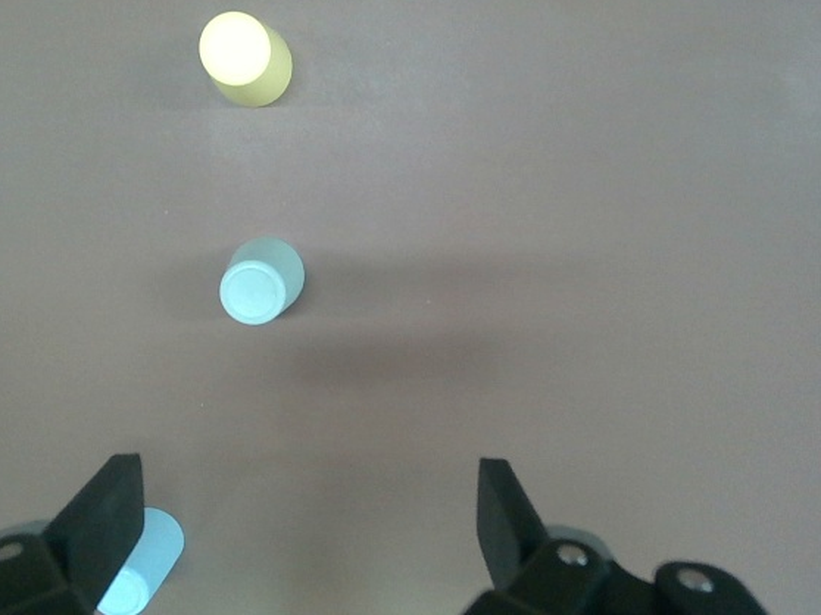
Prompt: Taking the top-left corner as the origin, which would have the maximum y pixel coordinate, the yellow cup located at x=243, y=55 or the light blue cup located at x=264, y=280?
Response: the light blue cup

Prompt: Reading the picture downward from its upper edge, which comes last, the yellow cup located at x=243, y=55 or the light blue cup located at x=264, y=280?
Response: the light blue cup

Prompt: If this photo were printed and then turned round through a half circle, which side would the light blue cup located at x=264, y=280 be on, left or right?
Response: right

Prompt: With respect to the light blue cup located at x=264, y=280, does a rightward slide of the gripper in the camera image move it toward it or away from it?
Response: away from it

